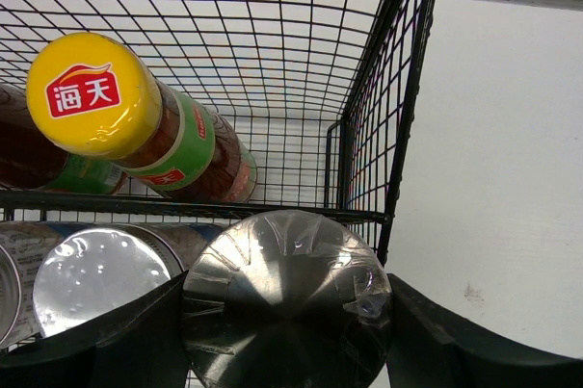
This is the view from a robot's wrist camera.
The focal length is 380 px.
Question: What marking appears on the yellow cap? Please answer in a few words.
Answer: A red logo with white Chinese characters

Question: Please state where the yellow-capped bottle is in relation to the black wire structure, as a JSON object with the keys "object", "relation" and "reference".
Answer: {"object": "yellow-capped bottle", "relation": "in", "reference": "black wire structure"}

Question: The rack at x=410, y=87 sits on which side of the fingers, left or right?
Answer: Right

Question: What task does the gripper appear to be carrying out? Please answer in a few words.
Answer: Handling items at a wire basket

